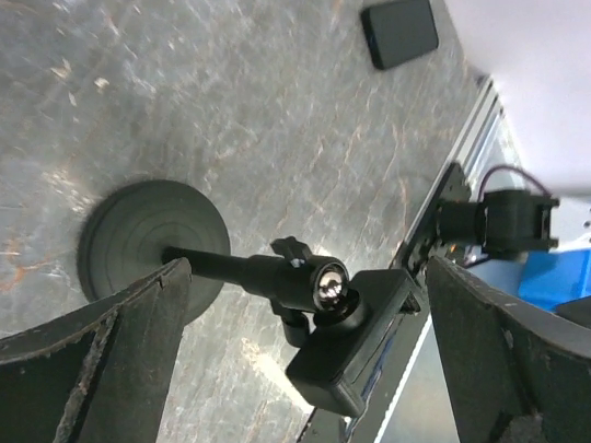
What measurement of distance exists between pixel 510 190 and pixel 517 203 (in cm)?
1.9

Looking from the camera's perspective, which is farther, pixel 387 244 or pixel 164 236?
pixel 387 244

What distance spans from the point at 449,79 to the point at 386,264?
0.308m

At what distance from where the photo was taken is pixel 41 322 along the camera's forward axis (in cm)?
27.4

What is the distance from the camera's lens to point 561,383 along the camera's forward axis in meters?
0.067

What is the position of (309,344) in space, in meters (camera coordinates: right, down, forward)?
(0.007, 0.057, 0.203)

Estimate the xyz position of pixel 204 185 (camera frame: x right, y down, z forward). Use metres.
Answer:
(-0.074, -0.029, 0.350)

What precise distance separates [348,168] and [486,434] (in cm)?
38.9

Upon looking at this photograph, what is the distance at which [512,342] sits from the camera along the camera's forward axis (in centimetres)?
8.3

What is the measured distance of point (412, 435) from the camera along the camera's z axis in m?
0.568

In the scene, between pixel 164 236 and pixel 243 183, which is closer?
pixel 164 236

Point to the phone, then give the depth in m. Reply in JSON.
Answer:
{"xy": [400, 32], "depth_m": 0.519}

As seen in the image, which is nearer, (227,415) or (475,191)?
(227,415)

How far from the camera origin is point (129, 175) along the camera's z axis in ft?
1.013

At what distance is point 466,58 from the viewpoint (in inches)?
28.03

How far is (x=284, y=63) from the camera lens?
1.327 feet

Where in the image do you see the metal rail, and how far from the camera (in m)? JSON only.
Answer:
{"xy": [471, 164], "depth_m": 0.674}

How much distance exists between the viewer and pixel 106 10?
29.4cm

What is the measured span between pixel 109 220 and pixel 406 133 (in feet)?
1.274
